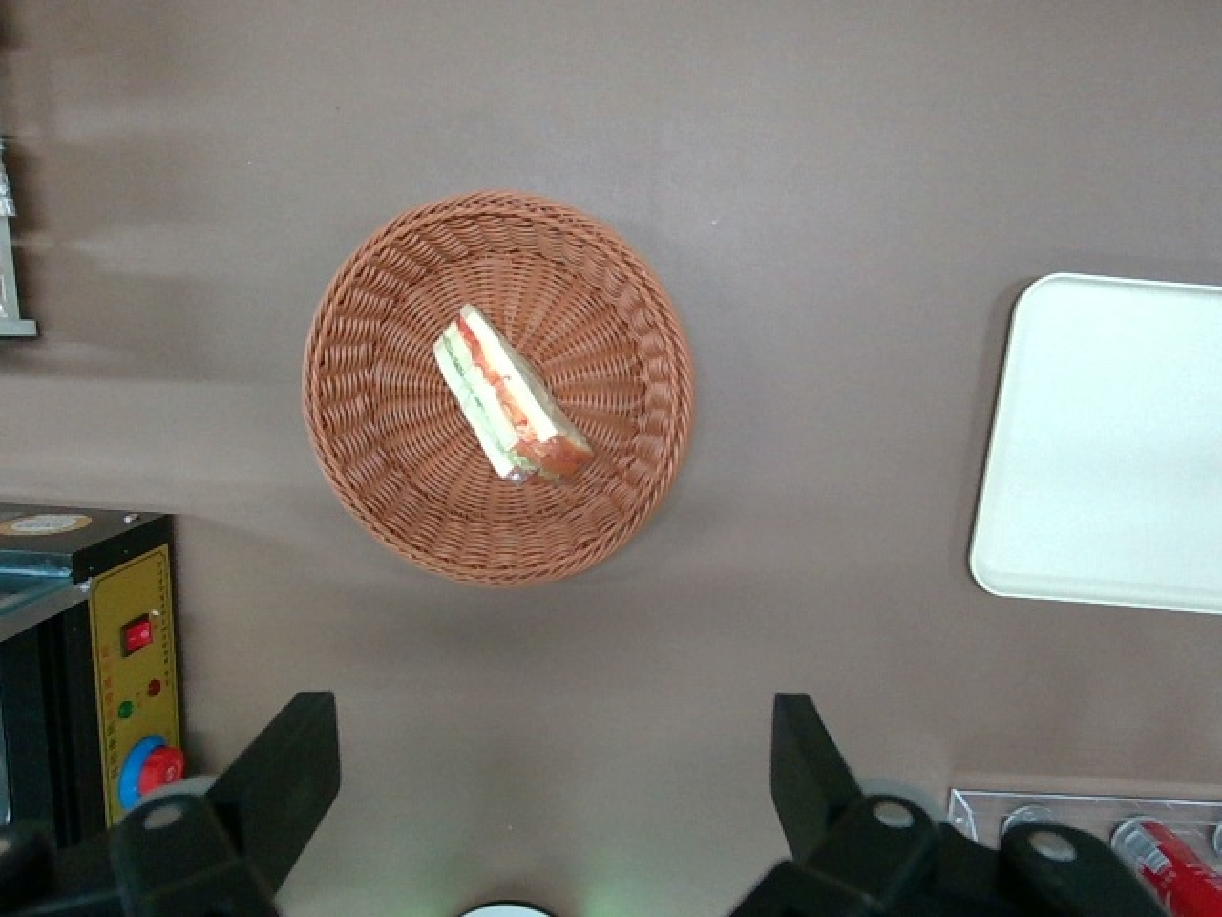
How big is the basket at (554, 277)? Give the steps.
Actual size ~ 28.8 cm
Edges: (498, 193), (498, 583)
Size in pixels = 583 - 193 = 390 px
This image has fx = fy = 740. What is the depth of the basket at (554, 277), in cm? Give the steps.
Depth = focal length * actual size / size in pixels = 740 * 28.8 / 390 = 54.6 cm
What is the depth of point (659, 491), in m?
0.557
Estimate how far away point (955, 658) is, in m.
0.639
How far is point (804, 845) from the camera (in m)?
0.121
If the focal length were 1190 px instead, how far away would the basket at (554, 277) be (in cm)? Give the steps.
Depth = focal length * actual size / size in pixels = 1190 * 28.8 / 390 = 87.9 cm
